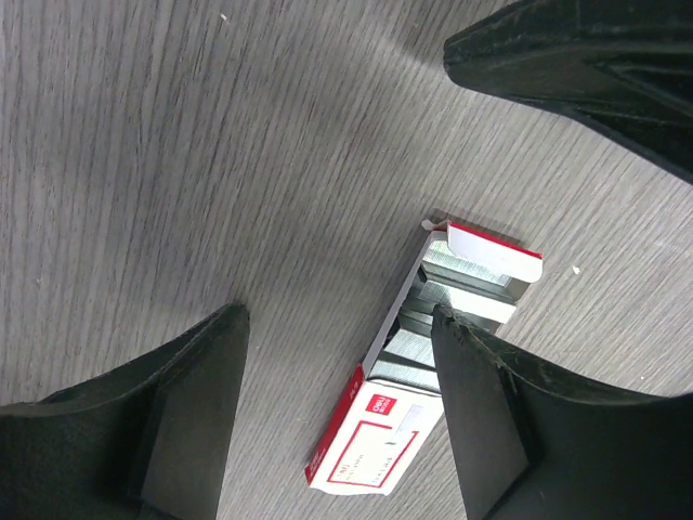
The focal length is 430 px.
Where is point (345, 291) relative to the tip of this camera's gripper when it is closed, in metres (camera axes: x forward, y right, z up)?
(0.003, 0.003, 0.008)

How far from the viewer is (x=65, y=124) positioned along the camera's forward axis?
0.115 m

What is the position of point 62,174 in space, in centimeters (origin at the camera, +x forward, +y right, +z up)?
(12.2, -8.3, 2.5)

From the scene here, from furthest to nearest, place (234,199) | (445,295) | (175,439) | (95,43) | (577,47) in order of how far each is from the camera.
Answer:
(445,295) > (234,199) > (95,43) > (175,439) > (577,47)

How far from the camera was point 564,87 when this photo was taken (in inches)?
3.12

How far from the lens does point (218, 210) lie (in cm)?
13.2

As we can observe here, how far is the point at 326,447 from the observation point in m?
0.183

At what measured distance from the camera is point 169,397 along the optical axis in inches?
3.24

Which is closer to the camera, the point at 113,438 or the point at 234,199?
the point at 113,438

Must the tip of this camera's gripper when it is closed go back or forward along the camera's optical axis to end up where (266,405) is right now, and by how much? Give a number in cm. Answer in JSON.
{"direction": "forward", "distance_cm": 2.8}

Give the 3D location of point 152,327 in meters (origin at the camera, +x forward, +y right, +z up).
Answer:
(0.152, -0.070, -0.023)

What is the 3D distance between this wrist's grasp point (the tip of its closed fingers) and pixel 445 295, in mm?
39

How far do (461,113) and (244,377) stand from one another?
0.124 m

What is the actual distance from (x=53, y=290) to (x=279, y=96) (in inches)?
3.91

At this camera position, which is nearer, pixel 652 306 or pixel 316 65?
pixel 316 65

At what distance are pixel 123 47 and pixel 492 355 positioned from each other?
0.389 ft

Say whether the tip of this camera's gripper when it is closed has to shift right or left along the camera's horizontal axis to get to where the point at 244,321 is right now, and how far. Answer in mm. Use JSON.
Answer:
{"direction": "left", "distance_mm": 32}

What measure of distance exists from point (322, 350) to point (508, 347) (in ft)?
0.263

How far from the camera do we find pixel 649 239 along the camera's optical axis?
0.153 metres

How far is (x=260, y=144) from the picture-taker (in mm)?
123

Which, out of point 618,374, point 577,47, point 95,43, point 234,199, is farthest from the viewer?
point 618,374

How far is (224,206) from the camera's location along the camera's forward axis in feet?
0.432

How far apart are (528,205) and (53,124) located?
0.145 m

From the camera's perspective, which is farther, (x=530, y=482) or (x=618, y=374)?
(x=618, y=374)

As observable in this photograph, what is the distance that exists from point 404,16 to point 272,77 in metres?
0.038

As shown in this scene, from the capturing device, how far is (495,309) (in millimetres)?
156

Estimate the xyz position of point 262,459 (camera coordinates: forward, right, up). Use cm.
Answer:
(19.4, -3.9, -9.1)
